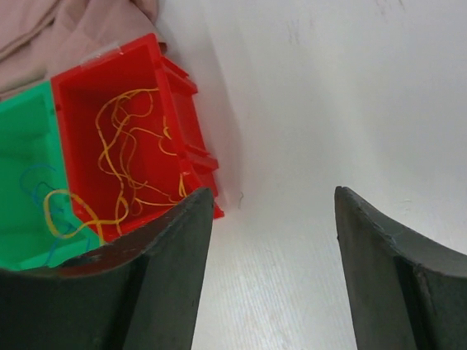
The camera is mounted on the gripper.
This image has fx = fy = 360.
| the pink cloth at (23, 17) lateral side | left |
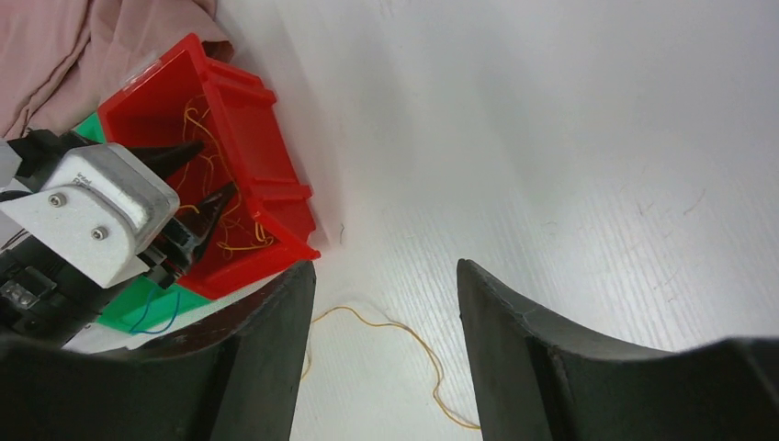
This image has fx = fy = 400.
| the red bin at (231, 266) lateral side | left |
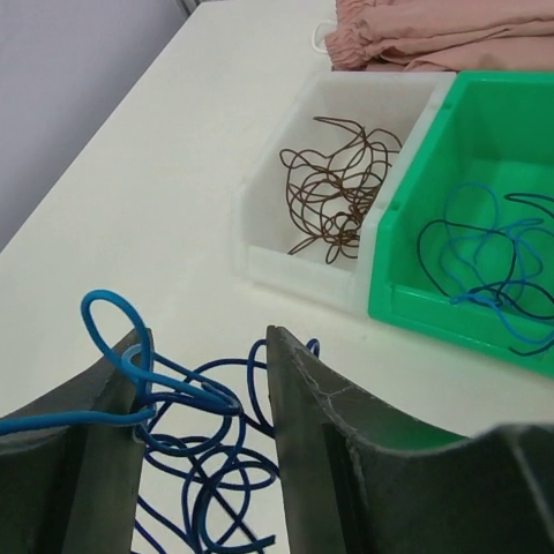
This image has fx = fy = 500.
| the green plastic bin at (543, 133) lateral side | right |
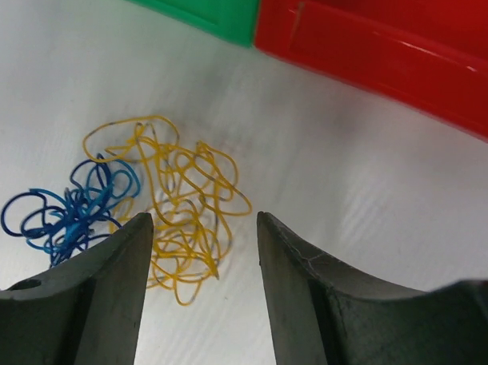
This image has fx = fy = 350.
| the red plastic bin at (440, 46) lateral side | right |
